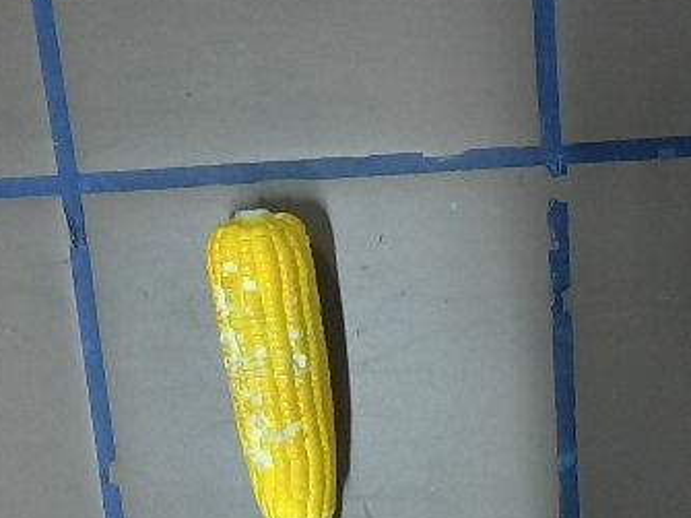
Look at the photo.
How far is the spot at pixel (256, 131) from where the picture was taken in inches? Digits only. 18.4
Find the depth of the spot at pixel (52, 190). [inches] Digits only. 19.2
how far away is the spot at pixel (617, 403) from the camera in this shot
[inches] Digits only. 18.5
